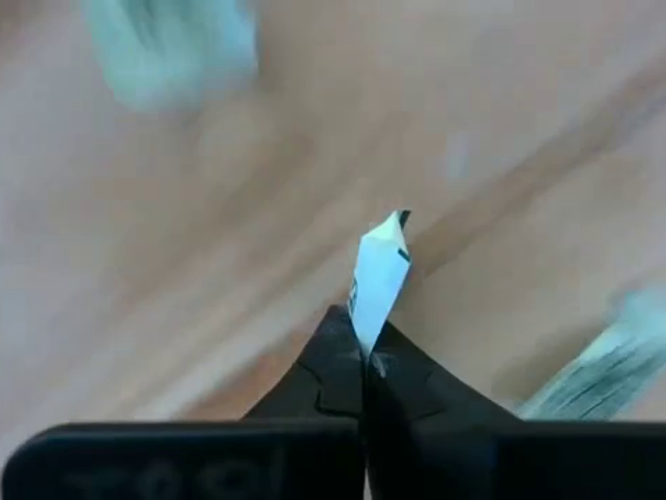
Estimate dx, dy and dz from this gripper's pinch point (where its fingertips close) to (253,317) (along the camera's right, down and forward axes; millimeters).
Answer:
(-26, -3, 2)

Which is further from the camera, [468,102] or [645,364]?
[645,364]

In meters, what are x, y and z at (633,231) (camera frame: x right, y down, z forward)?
(0.073, -0.004, 0.111)

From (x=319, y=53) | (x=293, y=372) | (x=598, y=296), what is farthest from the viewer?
(x=598, y=296)

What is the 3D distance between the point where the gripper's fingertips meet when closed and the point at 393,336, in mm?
21

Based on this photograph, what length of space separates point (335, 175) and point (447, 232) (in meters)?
0.030

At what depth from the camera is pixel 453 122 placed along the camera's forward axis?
0.325 ft

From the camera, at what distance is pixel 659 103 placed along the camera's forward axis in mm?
101

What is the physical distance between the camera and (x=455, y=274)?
111 millimetres

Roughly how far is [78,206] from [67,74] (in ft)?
0.092

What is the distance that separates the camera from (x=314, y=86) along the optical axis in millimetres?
94

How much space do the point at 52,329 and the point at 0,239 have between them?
0.025 m

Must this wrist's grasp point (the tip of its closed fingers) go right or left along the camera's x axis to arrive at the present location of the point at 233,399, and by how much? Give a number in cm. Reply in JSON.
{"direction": "left", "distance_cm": 3.3}

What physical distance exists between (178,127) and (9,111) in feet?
0.116

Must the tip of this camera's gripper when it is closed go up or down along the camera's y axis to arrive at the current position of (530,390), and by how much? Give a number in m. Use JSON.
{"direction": "down", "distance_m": 0.019}

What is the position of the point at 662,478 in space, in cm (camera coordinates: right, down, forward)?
(2.7, 1.9, 3.8)

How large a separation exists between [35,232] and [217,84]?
2.15 inches

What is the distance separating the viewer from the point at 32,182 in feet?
0.317

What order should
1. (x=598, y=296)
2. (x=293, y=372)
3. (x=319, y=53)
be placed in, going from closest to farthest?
(x=293, y=372), (x=319, y=53), (x=598, y=296)

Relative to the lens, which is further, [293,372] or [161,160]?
[161,160]

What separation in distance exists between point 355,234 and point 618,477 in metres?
0.074

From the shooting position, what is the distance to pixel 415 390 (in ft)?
0.221

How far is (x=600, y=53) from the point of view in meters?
0.096

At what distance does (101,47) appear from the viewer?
0.088 meters

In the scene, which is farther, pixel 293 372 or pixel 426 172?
pixel 426 172

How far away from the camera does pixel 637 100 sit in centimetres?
10.0

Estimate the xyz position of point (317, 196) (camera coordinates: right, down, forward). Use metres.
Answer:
(-0.004, -0.012, 0.102)
